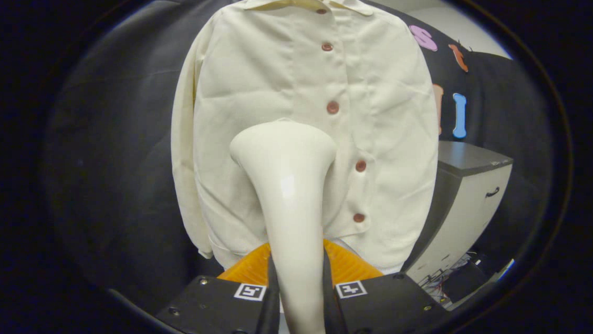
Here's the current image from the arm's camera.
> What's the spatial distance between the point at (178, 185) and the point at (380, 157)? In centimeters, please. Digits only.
29.3
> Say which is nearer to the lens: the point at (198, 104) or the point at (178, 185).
point at (198, 104)
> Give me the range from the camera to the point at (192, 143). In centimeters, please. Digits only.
21.7
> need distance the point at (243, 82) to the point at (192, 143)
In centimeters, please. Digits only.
12.2
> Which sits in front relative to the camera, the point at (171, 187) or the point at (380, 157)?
point at (380, 157)
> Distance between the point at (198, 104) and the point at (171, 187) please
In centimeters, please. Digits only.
28.0
